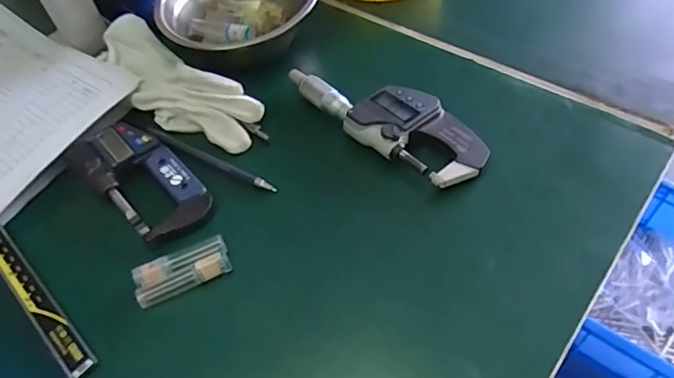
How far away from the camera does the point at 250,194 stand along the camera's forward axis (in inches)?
14.03

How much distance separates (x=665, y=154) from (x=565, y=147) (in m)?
0.061

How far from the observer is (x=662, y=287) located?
736mm

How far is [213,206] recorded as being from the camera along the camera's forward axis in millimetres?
351

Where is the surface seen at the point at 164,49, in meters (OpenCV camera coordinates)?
(-0.141, -0.114, 0.435)

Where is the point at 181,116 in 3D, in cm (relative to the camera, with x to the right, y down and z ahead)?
(-11.7, -5.5, 40.0)

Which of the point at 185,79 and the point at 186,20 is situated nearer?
the point at 185,79

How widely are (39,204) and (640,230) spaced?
0.817 meters

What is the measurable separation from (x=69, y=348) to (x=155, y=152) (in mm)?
139

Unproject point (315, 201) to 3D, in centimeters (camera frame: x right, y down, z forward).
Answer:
(-1.4, 0.9, 35.3)

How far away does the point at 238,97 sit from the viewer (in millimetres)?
385

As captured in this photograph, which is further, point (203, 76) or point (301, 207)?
point (203, 76)

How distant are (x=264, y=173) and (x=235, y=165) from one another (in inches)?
0.93

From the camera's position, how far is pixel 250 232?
34.2 cm

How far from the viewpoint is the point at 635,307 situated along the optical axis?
2.480ft

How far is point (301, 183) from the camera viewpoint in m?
0.362

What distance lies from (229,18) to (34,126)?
17.3cm

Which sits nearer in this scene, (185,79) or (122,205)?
(122,205)

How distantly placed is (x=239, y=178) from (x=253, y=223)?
38 mm

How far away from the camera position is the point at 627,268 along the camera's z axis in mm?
767

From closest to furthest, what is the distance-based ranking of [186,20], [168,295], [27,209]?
[168,295] < [27,209] < [186,20]

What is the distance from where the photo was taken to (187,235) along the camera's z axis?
1.121 ft

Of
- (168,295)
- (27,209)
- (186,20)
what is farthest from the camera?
(186,20)
